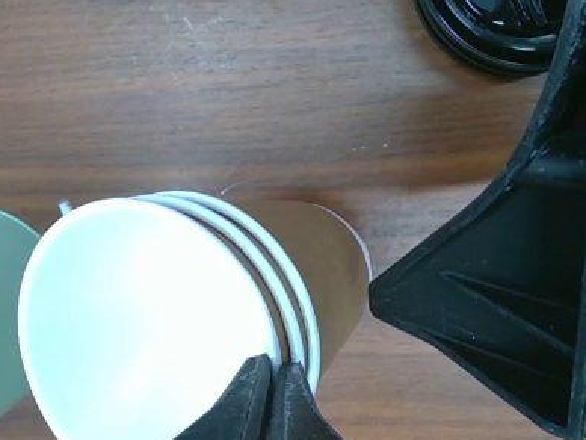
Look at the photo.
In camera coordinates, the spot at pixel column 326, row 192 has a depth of 0.28m.
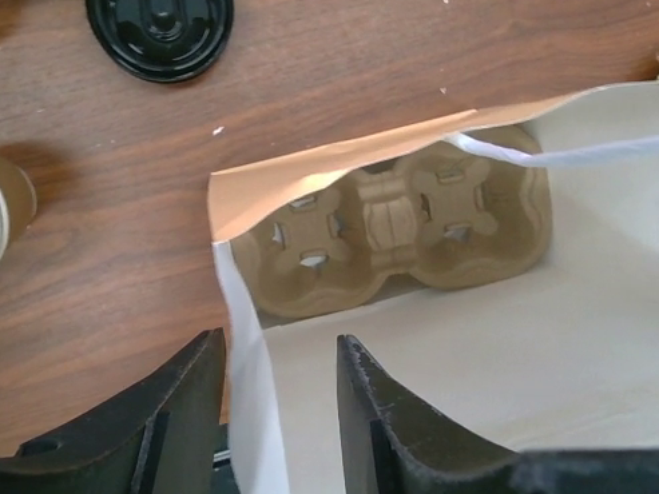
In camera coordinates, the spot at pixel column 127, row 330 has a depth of 0.39m.
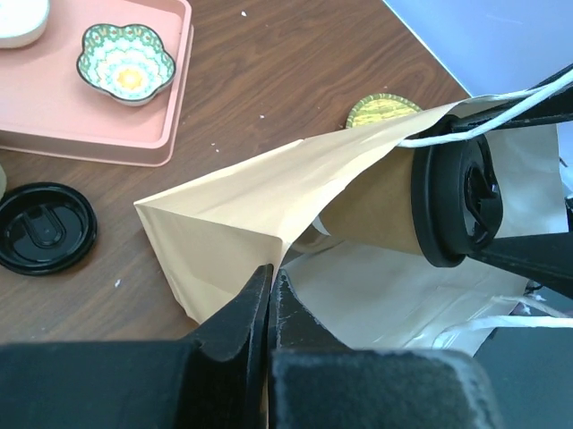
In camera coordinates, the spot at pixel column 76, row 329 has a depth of 0.34m.
